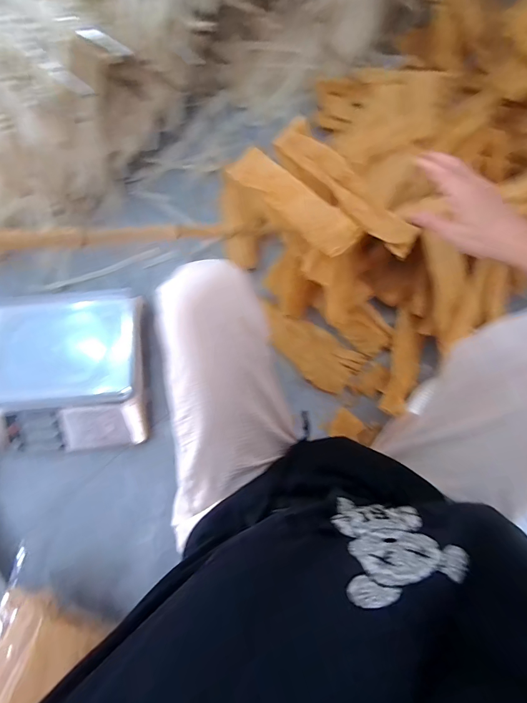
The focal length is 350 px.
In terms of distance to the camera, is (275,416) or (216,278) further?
(275,416)

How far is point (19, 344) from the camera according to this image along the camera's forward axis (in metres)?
0.71

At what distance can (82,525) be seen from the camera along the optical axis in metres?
0.75

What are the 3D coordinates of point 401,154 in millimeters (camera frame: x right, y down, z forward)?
(292, -416, 740)

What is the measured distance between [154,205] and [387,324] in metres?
0.66

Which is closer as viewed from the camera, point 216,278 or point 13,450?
point 216,278

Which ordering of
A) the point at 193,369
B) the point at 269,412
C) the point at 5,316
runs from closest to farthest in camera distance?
the point at 193,369 → the point at 269,412 → the point at 5,316

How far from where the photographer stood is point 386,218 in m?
0.69

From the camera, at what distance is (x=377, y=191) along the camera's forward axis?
2.400 ft

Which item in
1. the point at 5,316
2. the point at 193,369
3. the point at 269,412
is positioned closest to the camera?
the point at 193,369

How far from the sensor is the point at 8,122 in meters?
0.75

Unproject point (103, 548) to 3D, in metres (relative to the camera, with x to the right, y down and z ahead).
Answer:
(-0.337, 0.416, 0.741)

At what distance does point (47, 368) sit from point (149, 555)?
45.1cm

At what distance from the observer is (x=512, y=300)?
2.363ft

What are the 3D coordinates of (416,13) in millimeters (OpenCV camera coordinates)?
(392, -866, 897)

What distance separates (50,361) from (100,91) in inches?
22.74

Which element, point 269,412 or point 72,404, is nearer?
point 269,412

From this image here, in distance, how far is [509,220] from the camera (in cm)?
34.6

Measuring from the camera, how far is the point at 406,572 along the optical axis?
0.20m

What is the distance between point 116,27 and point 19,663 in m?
1.19

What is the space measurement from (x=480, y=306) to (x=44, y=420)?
0.94m

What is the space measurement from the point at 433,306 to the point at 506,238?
1.340ft

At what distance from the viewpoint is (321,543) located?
23.5 centimetres
